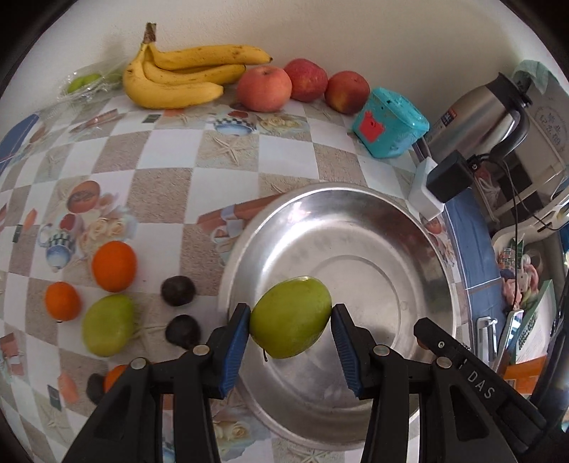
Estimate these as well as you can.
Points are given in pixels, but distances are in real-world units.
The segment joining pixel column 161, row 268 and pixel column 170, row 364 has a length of 107 mm.
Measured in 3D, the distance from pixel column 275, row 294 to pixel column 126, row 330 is 110 mm.
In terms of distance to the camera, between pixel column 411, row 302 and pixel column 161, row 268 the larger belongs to pixel column 411, row 302.
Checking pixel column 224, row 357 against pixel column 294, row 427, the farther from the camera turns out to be pixel column 294, row 427.
